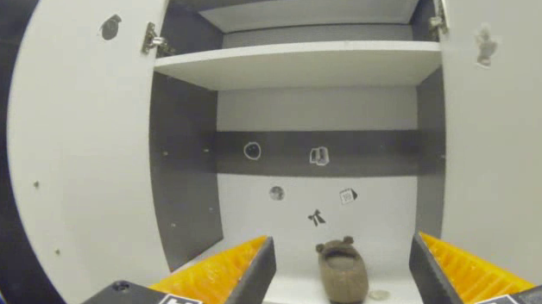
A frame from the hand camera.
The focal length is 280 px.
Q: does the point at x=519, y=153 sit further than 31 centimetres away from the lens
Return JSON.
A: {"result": false}
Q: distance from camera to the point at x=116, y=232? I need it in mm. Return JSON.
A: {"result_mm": 347}
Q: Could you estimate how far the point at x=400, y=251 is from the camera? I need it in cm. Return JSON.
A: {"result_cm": 57.2}
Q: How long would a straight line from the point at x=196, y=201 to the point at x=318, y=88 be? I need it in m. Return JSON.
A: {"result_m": 0.403}
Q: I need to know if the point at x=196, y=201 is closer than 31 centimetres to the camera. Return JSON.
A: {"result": false}
